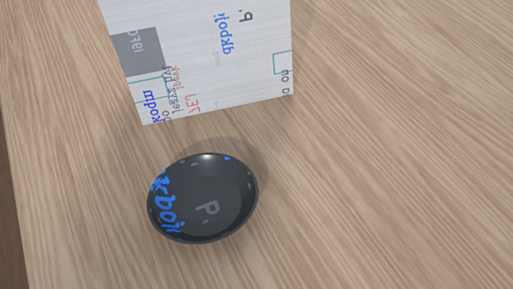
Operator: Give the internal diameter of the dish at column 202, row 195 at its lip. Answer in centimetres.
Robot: 6 cm
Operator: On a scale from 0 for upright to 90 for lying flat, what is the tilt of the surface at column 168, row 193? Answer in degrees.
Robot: 49°
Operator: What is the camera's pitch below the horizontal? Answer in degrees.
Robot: 47°
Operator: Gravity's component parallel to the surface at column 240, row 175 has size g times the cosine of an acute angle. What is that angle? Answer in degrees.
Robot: 46°
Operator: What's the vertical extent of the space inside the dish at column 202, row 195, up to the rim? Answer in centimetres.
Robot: 1 cm
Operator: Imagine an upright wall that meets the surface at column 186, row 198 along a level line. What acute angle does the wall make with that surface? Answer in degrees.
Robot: 90°
